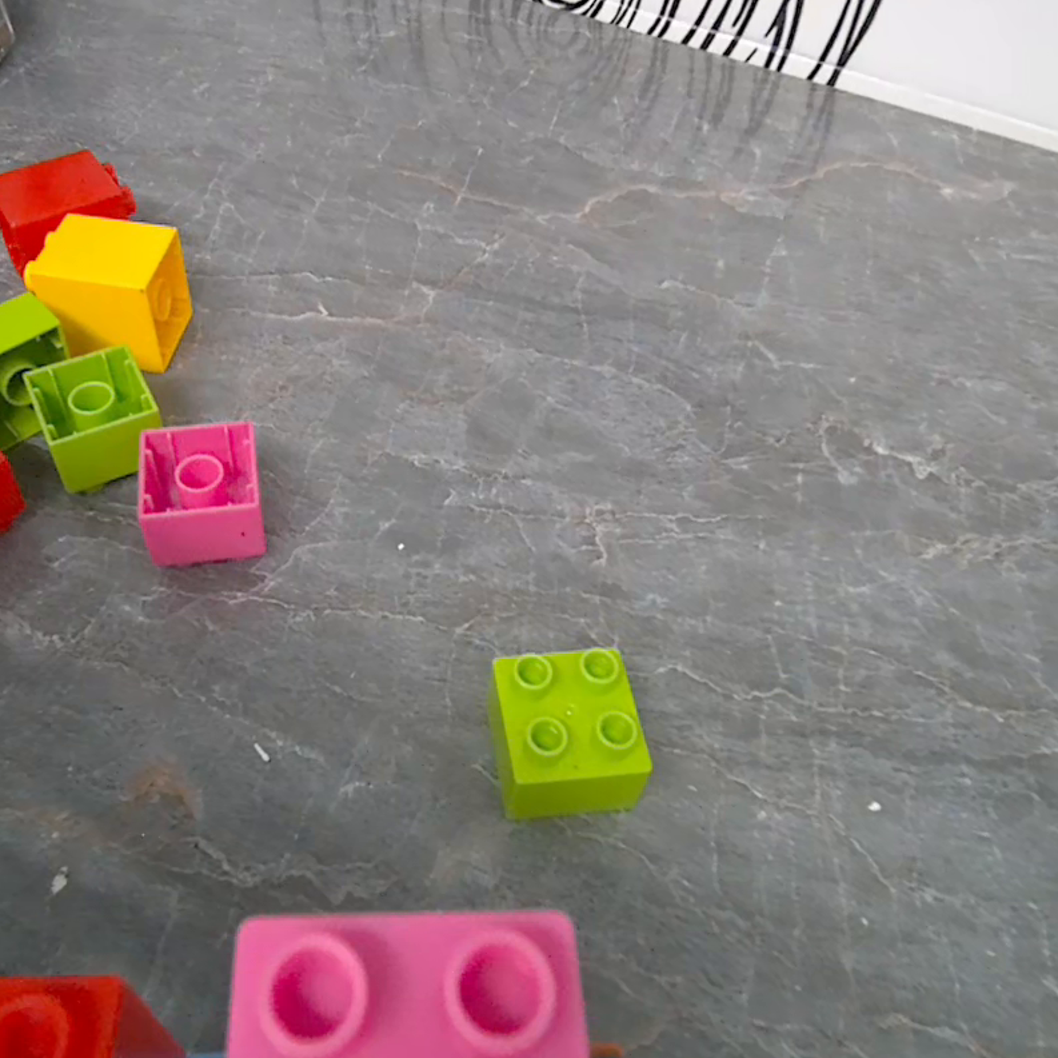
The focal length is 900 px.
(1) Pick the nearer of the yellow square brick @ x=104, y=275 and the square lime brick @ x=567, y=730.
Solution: square lime brick
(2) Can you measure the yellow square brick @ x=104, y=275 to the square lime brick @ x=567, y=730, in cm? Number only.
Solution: 19.6
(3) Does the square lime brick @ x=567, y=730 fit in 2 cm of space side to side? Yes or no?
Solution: No
